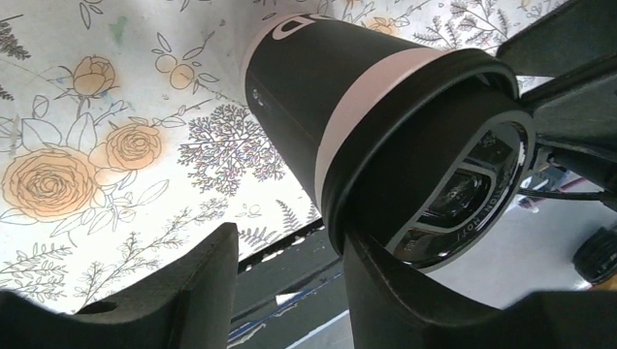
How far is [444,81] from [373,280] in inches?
2.51

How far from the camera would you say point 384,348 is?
0.256 ft

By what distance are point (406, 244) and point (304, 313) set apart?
239 mm

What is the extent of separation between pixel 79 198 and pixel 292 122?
0.12 meters

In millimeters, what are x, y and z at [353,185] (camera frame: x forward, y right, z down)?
(131, 14, 3)

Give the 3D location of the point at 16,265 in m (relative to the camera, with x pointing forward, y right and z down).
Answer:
(0.206, -0.148, 0.046)

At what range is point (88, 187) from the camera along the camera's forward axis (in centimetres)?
20.5

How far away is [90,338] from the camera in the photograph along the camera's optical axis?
4.5 centimetres

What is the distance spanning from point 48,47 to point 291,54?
0.324ft

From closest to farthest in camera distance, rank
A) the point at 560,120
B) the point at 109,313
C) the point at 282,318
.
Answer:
the point at 109,313, the point at 560,120, the point at 282,318

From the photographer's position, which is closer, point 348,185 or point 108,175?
point 348,185

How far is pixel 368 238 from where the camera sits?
12.4cm

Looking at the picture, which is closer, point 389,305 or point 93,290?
point 389,305

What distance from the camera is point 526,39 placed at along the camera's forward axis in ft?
0.59

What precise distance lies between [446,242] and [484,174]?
0.097ft

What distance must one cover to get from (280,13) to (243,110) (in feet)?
0.18

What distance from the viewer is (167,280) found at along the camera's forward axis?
0.09 m

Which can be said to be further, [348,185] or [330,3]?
[330,3]

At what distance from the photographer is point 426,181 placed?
11.9cm

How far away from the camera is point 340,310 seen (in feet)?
1.26

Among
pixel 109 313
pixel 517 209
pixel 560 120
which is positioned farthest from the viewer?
pixel 517 209

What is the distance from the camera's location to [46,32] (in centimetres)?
16.2

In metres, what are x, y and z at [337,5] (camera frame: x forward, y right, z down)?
(0.223, 0.015, -0.090)
